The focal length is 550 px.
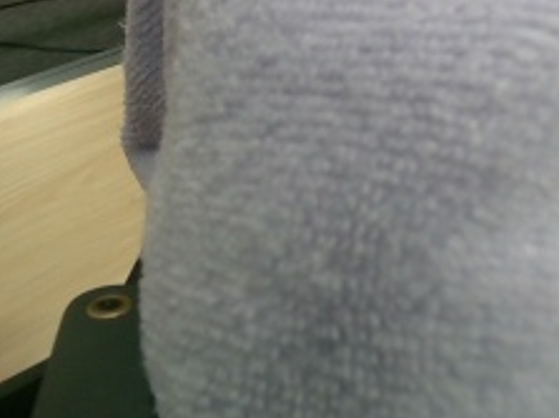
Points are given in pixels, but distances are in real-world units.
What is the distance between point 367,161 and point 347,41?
0.012m

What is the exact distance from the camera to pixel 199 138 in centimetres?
6.1

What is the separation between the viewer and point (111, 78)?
52.4cm

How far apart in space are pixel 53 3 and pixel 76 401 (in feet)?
5.571

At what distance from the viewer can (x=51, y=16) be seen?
1.484 metres

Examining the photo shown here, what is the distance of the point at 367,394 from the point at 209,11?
4.4cm

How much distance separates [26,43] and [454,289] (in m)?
1.577

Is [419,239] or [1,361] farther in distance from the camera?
[1,361]

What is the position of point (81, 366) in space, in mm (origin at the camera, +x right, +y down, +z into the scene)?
(-25, 20, 69)

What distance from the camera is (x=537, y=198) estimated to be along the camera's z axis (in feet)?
0.176

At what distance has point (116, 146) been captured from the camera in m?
0.479

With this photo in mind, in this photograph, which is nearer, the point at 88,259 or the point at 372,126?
the point at 372,126

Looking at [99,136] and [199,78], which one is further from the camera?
[99,136]

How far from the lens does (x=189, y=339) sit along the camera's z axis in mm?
62

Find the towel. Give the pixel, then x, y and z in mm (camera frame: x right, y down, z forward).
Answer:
[394, 191], at (11, -2, 54)

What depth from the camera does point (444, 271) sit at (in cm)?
5.4

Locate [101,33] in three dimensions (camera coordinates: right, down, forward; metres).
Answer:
(-0.503, -0.496, 1.504)

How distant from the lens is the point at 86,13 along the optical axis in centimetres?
153.0
